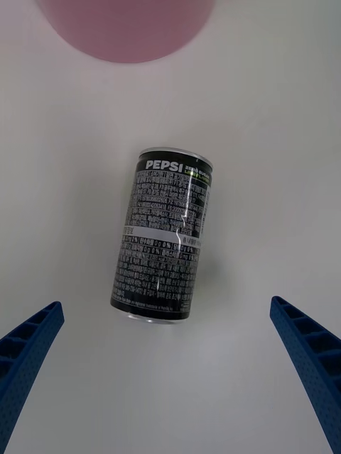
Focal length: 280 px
Gust hitting the pink bin at (113, 30) on its outward-facing side: would it move right or left in the photo?
=> Right.
To keep the part of the pink bin at (113, 30) in view, which half of the photo should you cover, the left or right?
=> Right.
